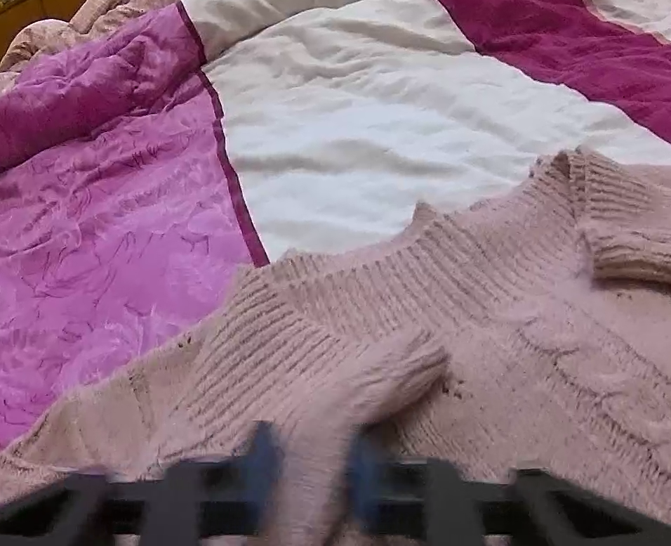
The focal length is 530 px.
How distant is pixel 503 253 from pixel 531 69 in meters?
0.304

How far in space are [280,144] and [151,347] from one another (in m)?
0.200

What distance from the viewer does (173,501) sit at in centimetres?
8.0

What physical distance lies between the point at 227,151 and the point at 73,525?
0.369 metres

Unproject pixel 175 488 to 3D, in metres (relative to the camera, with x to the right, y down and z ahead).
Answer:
(-0.028, 0.038, 0.085)

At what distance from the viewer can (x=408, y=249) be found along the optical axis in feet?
0.774

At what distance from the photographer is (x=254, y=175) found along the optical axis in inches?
14.87

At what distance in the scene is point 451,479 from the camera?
9.2 centimetres

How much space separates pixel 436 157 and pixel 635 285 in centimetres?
17.8

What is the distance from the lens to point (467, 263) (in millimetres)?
223

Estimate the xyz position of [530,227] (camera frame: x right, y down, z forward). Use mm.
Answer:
(92, -22, 236)

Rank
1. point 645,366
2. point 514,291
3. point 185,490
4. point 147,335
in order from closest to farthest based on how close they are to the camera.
point 185,490 < point 645,366 < point 514,291 < point 147,335

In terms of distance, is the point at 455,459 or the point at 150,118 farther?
the point at 150,118

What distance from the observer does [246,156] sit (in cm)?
39.2

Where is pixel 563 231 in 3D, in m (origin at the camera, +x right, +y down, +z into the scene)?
(0.106, -0.021, 0.229)

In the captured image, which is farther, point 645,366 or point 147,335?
point 147,335

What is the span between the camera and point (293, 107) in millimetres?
455

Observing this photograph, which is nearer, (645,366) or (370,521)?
(370,521)

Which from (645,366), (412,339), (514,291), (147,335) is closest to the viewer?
(645,366)

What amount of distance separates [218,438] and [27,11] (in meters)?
2.317

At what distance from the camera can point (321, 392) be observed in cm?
15.6

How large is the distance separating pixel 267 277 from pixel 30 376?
14.9 centimetres

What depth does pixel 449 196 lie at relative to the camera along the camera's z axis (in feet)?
0.980
